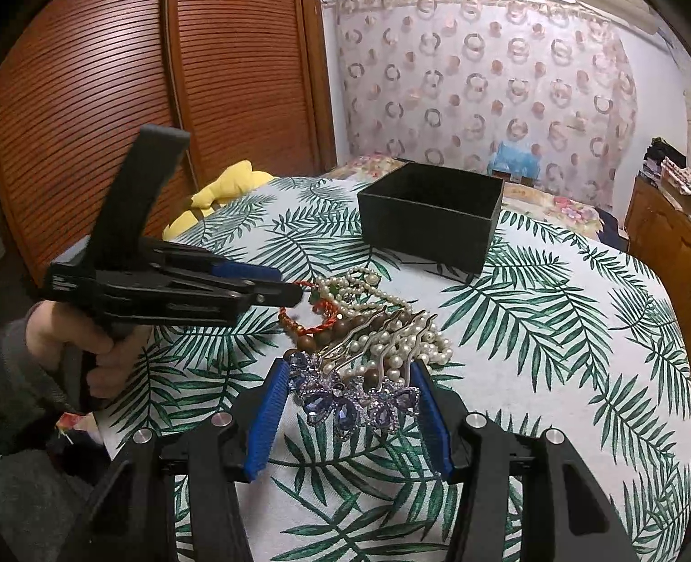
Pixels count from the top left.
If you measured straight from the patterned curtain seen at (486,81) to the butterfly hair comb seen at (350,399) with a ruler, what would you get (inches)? ~85.6 in
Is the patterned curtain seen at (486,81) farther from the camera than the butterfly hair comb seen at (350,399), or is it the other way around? The patterned curtain
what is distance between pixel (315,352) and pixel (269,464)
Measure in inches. ~3.2 in
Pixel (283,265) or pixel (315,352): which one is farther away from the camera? Pixel (283,265)
